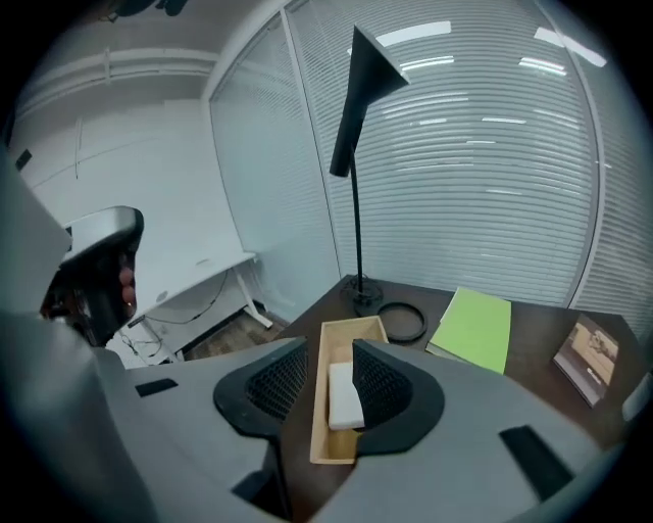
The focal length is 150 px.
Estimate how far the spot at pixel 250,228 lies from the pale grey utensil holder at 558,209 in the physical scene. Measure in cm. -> not in frame
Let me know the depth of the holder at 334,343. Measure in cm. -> about 30.5 cm
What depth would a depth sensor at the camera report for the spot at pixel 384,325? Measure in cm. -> about 34.8 cm
